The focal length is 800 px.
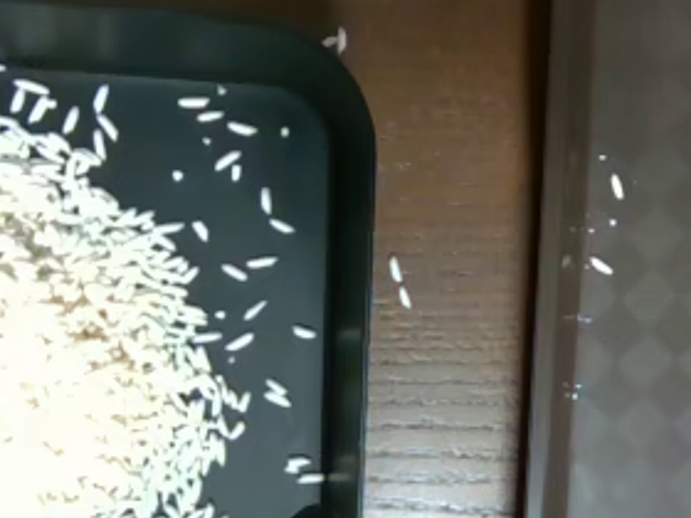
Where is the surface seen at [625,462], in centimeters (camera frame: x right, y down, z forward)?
(7.8, 5.7, 21.4)

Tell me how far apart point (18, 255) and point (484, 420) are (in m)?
0.12

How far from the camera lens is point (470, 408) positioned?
216 millimetres

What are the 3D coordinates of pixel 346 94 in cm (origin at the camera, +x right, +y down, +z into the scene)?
(0.1, -4.0, 20.2)

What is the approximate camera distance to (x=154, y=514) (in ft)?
0.71

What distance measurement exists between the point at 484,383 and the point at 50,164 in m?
0.12

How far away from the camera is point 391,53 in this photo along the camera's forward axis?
0.670 feet

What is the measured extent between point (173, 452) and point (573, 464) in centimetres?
10.4

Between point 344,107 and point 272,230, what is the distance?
3.5cm

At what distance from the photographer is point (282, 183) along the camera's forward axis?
206mm

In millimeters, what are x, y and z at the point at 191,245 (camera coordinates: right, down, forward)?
(-36, -3, 208)

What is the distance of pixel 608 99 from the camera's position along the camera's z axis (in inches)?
7.98

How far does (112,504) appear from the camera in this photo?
0.706ft

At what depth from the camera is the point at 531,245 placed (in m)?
0.21

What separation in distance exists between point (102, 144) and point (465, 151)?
87 millimetres

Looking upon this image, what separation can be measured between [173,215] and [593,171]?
0.11 metres

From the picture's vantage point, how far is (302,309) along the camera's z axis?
210mm

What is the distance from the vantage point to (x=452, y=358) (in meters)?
0.21
